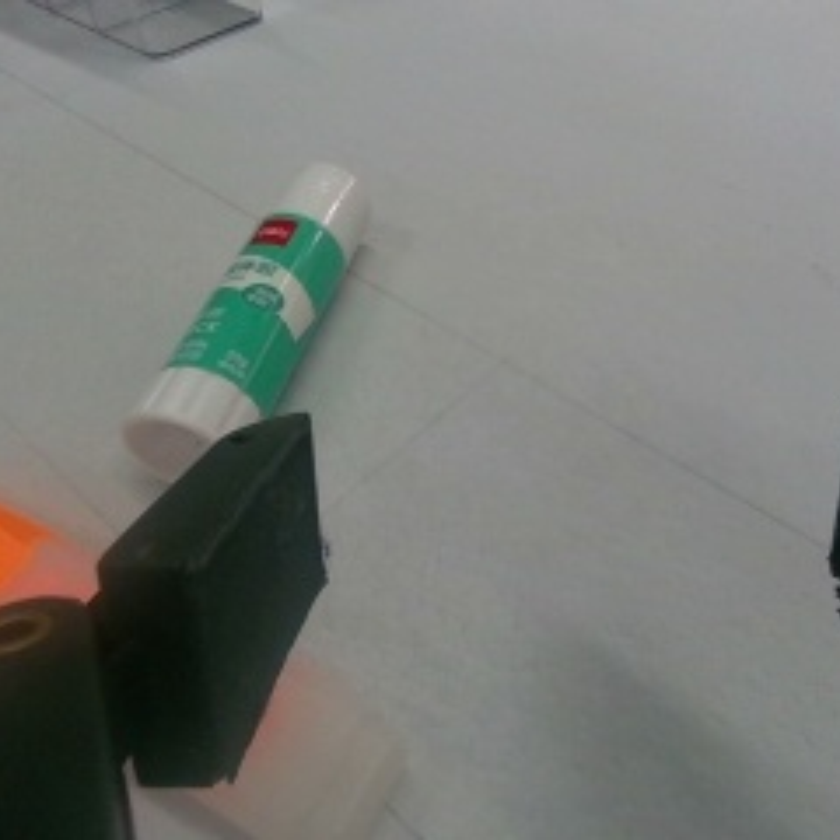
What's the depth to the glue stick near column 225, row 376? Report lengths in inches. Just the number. 6.3
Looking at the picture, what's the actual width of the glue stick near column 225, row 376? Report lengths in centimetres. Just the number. 2.4
